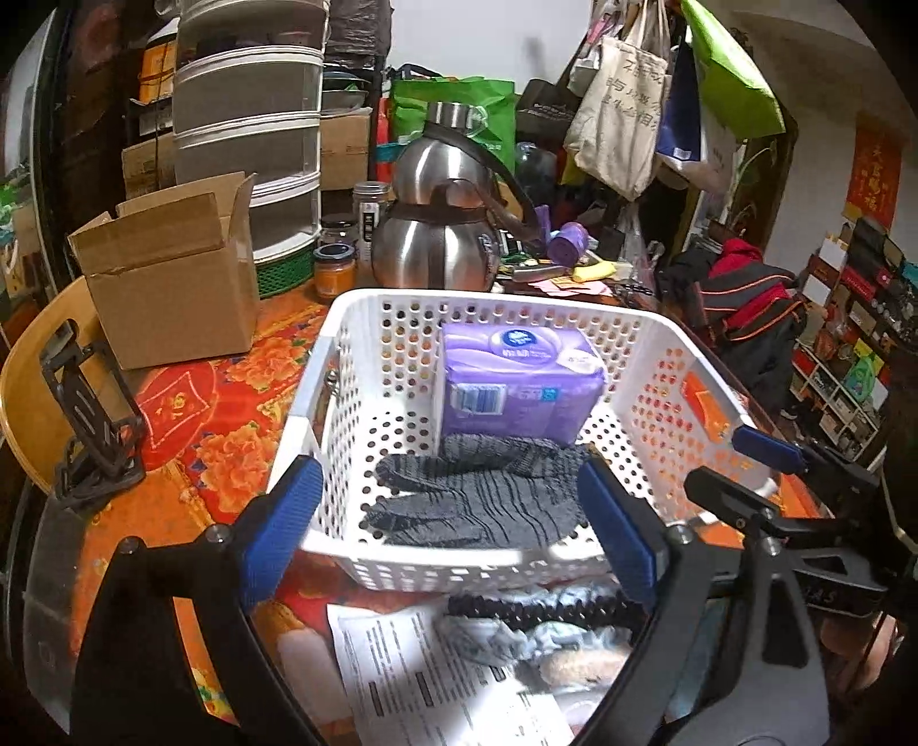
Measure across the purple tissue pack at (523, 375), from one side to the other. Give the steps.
True size ≈ 8.7 cm
Opposite edges: (521, 436), (526, 326)
Apparent size = √((526 - 521)² + (436 - 326)²) = 110 px
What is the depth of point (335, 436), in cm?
22.9
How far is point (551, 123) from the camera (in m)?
0.961
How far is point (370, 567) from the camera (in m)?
0.137
